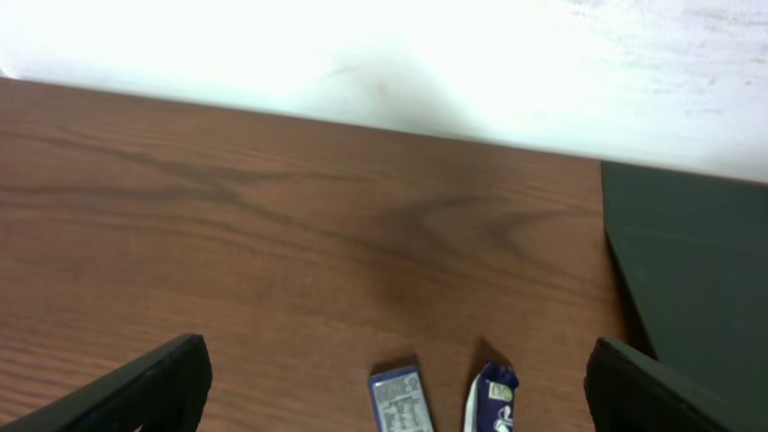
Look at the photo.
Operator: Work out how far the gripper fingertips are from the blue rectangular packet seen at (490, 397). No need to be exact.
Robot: 24 cm
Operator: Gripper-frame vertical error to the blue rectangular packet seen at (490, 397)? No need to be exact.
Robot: down: 18 cm
